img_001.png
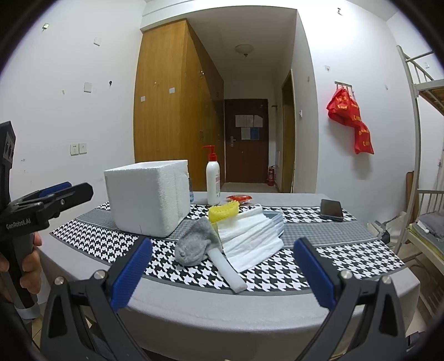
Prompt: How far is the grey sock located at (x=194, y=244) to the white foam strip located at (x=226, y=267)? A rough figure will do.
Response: 71 mm

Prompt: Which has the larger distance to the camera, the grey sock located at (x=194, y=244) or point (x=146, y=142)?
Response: Point (x=146, y=142)

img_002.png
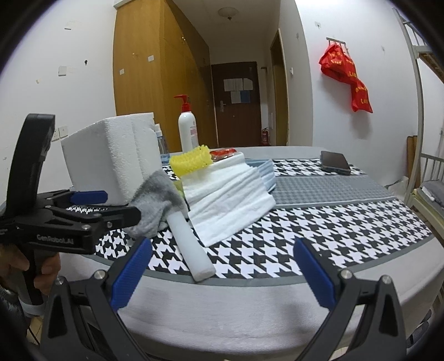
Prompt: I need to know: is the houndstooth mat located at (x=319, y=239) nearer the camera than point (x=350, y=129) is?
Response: Yes

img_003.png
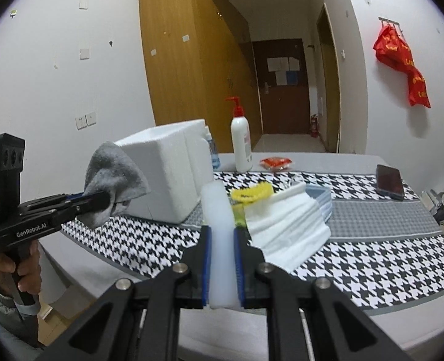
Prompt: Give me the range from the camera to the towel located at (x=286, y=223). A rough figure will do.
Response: 250 mm

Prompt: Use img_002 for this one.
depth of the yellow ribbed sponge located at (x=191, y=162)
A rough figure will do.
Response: 251 mm

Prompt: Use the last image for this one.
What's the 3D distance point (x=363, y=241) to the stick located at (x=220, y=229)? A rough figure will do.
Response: 246 mm

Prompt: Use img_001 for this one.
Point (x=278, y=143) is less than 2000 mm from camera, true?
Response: No

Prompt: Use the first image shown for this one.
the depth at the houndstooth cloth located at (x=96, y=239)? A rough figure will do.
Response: 334 mm

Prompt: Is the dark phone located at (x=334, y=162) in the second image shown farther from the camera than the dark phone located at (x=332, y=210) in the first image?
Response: No

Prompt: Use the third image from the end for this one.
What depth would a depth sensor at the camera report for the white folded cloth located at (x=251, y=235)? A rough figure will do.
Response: 316 mm

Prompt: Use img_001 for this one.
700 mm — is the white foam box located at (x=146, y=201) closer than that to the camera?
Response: Yes

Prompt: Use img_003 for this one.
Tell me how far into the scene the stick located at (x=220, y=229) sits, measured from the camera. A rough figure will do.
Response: 124 mm

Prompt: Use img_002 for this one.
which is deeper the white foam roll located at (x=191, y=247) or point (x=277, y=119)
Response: Point (x=277, y=119)

